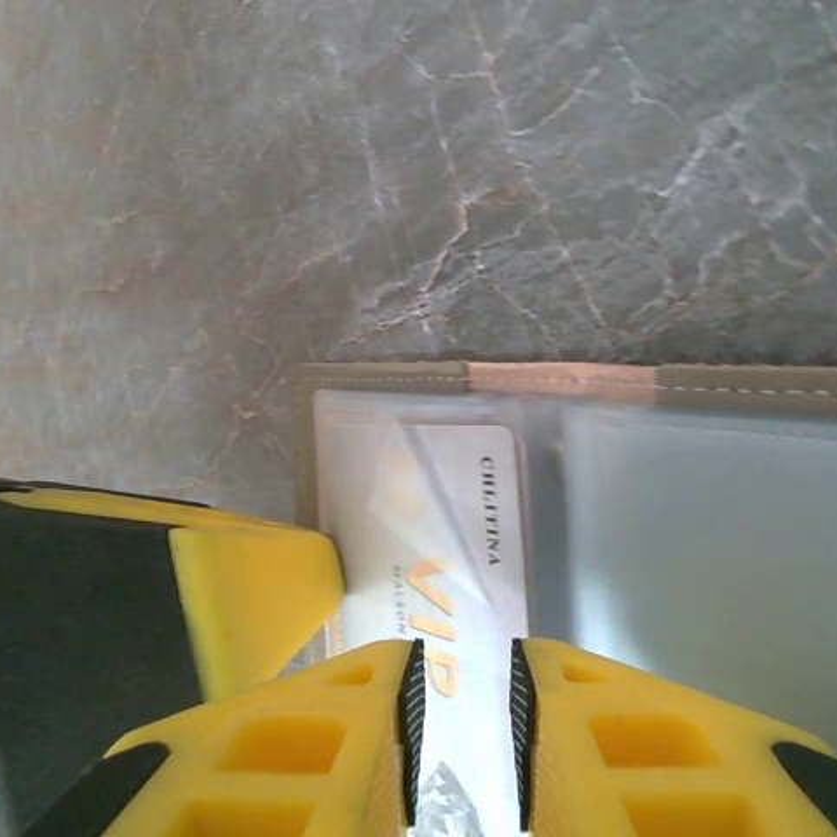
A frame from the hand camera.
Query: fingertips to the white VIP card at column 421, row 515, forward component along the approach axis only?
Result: Close to 43 mm.
